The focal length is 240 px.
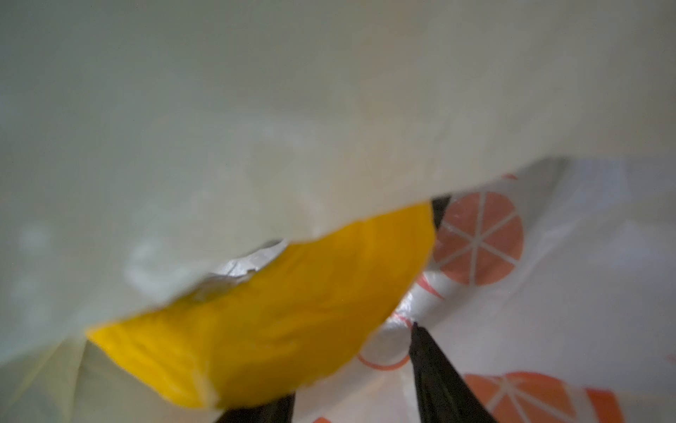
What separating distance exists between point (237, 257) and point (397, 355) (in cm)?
9.7

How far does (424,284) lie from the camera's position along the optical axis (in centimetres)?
12.2

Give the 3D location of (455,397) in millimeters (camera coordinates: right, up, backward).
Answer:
(26, -46, -60)

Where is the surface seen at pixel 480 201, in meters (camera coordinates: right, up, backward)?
(0.063, 0.002, -0.117)

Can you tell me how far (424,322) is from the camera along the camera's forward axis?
0.125 metres

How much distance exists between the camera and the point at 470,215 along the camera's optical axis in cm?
11.8

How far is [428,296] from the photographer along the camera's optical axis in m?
0.123

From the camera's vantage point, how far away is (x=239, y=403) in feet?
0.204

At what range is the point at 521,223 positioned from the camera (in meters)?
0.119

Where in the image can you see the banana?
[278,322]

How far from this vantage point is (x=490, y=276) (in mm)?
123

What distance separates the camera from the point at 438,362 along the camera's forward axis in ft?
0.237

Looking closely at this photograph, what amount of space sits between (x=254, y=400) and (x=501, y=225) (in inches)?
4.79
